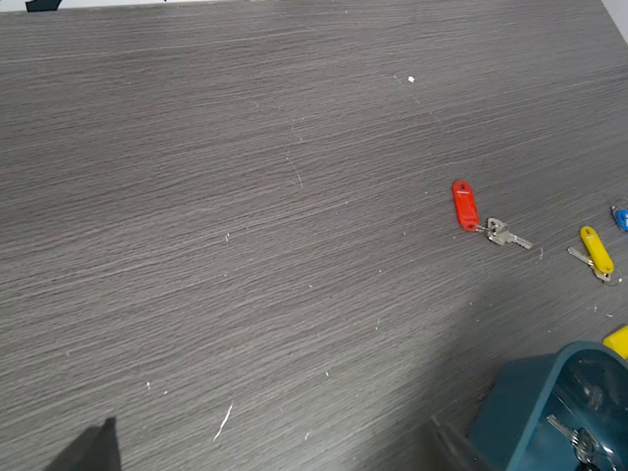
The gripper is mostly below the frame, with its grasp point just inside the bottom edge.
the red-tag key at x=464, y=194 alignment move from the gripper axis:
20.6 centimetres right, then 5.7 centimetres down
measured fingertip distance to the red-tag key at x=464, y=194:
36.8 centimetres
